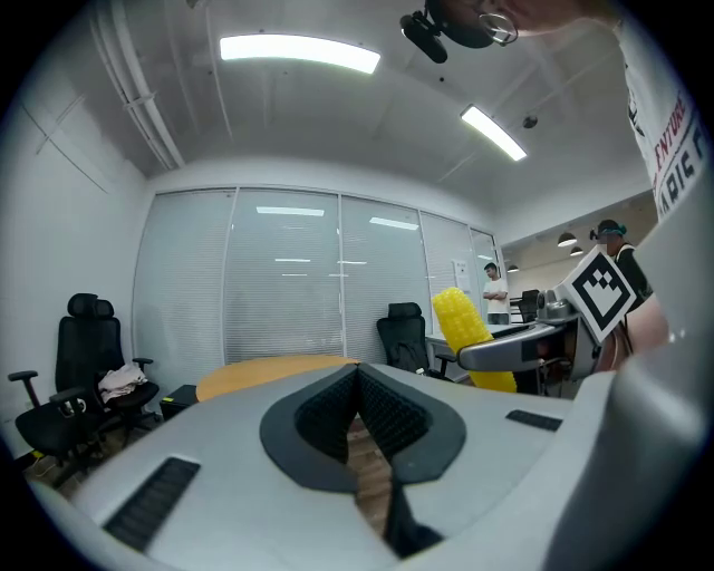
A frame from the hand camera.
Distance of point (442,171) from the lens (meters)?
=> 2.474 m
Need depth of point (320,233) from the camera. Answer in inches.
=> 63.9 in
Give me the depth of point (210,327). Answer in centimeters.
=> 116.7 cm
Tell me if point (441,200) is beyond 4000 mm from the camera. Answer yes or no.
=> no
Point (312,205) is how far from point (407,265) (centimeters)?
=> 124.3 cm
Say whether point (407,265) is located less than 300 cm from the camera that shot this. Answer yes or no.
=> yes
